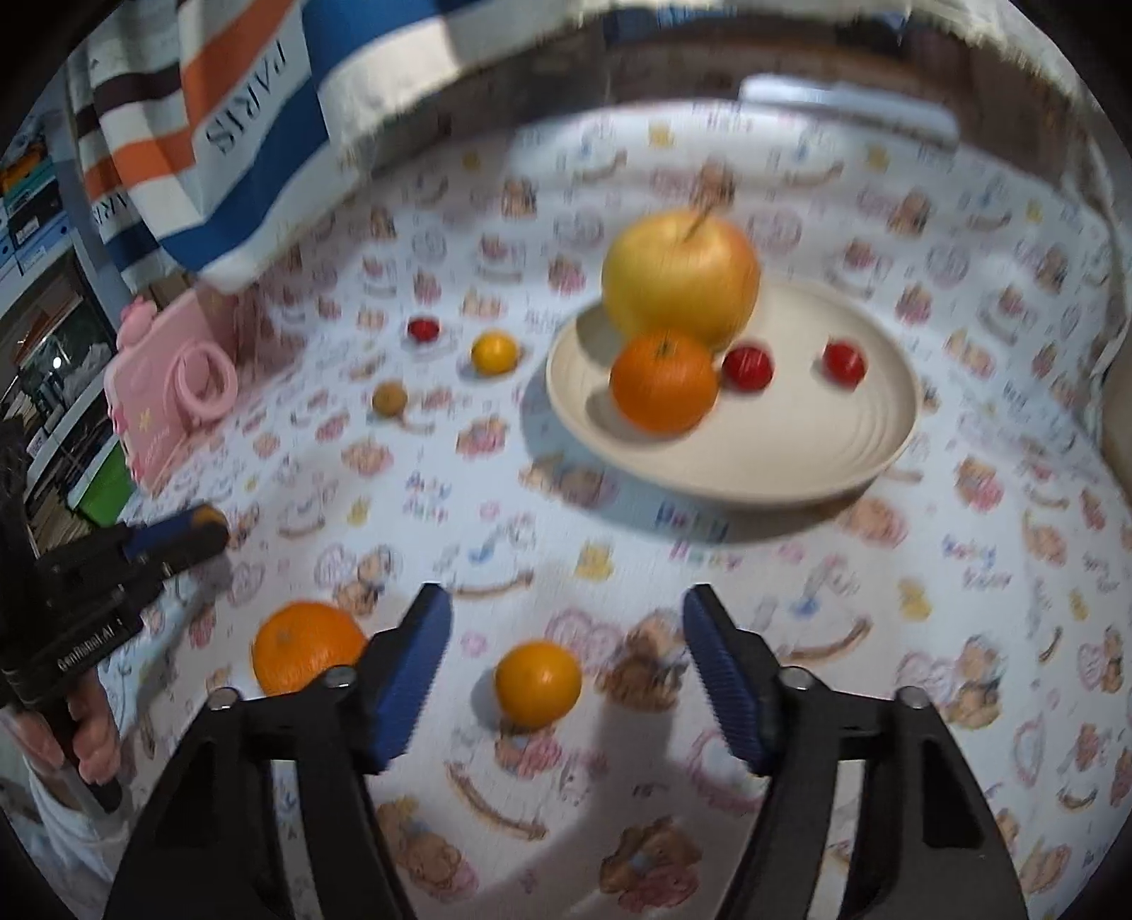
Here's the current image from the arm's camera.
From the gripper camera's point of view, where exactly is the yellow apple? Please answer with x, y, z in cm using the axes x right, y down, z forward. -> (5.4, -9.7, 18.3)
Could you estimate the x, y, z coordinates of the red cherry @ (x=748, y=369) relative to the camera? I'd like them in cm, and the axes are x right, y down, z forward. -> (8.9, -5.3, 19.4)
